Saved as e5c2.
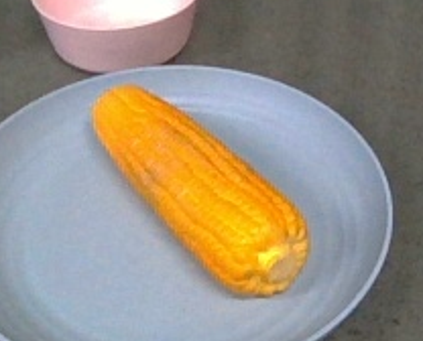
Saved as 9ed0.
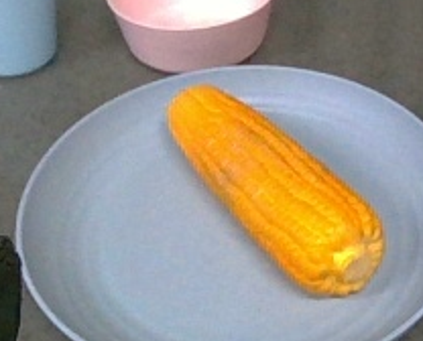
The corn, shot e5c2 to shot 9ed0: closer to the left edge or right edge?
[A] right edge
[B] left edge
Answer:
A
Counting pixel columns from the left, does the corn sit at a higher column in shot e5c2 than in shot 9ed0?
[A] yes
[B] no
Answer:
B
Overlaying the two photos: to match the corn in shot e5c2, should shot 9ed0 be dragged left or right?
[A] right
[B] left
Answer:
B
